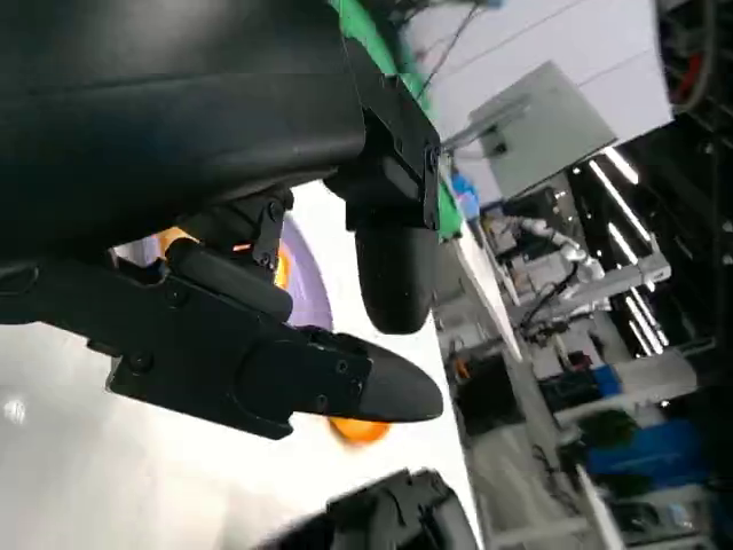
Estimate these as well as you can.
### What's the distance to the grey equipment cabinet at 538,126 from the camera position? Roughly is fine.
1.5 meters.

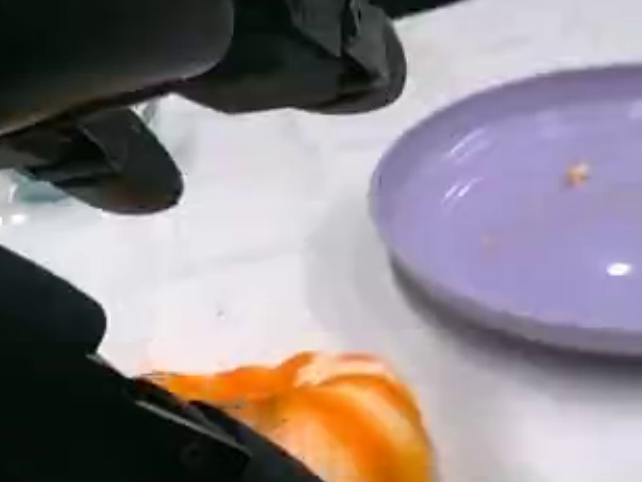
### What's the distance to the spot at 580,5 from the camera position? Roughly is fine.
0.6 meters.

